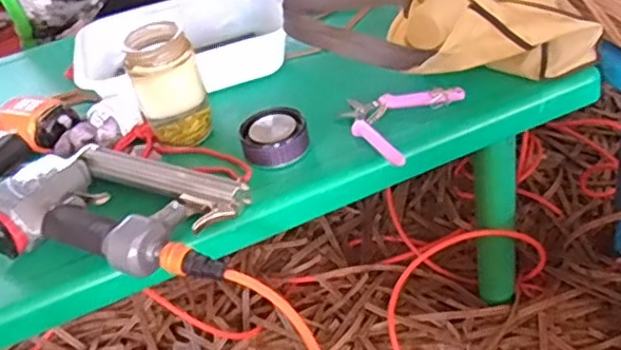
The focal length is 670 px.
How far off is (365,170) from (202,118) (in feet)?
0.715

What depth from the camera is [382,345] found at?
1.055 meters

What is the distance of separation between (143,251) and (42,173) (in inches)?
6.79

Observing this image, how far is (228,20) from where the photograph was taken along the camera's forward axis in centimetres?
97.8

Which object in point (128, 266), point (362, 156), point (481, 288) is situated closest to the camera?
point (128, 266)

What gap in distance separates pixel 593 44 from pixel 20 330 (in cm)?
69.4

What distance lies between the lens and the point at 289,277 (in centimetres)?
120.4

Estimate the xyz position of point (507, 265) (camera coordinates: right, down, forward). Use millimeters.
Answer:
(317, 143, 1080)

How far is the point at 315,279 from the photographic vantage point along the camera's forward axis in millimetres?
1183

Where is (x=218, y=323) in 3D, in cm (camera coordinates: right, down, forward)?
(-15.0, 24.3, 114.5)

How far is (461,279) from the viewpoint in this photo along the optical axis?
3.778ft

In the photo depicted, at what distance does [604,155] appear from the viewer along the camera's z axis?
1.348m

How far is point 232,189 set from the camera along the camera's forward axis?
0.681 metres

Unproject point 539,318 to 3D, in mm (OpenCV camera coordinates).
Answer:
(352, 220, 1038)

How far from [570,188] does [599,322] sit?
0.320m

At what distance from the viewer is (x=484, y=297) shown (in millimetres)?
1084

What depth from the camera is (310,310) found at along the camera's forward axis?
3.742 feet

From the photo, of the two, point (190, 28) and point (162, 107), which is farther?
point (190, 28)

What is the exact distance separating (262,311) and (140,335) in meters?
0.209

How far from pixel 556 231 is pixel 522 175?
0.486 feet

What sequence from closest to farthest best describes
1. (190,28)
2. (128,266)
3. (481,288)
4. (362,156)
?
1. (128,266)
2. (362,156)
3. (190,28)
4. (481,288)

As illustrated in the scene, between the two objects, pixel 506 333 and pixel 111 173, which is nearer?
pixel 111 173
